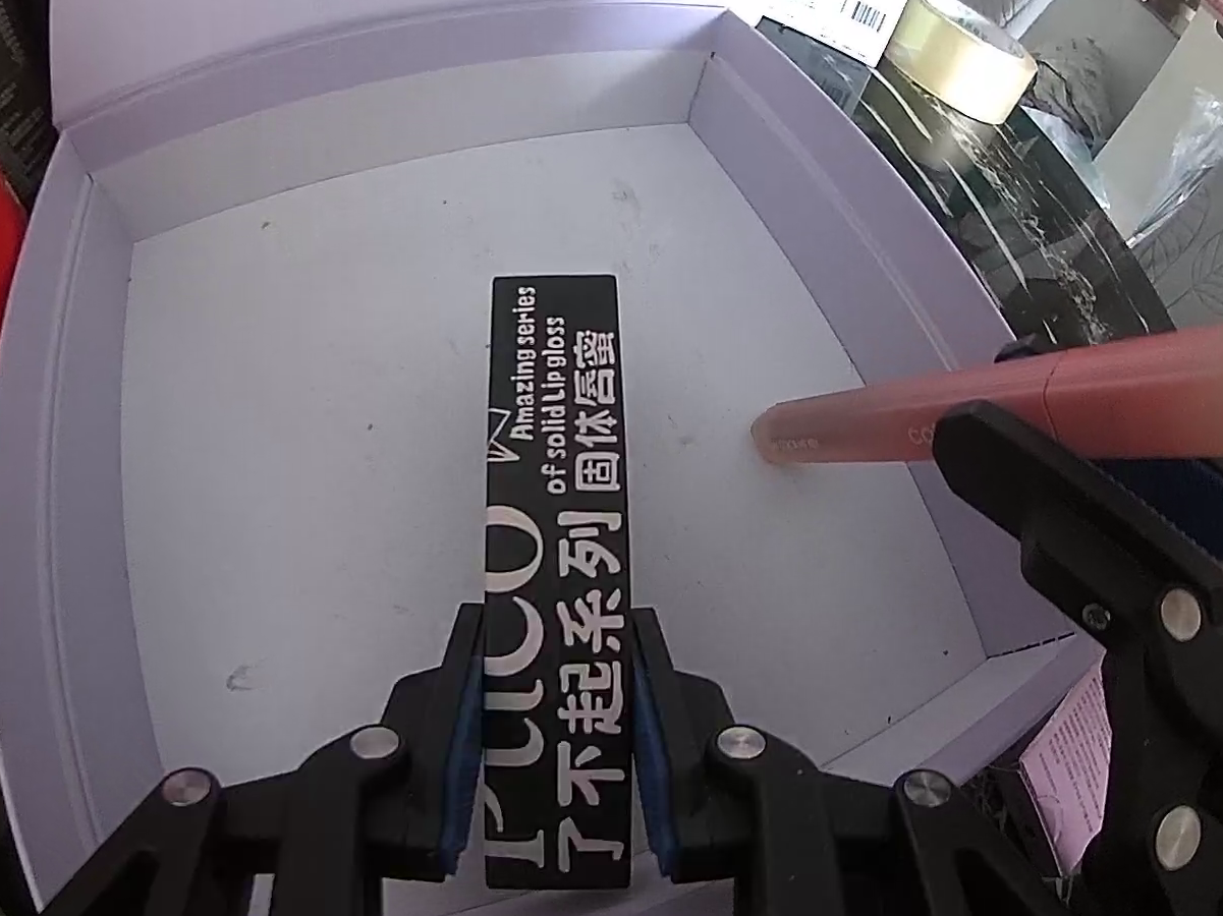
The physical width of the long black lip-gloss carton comes out to 25 mm.
The distance of the open lilac cardboard gift box at pixel (45, 426) from the long black lip-gloss carton at pixel (559, 508) is about 116 mm.
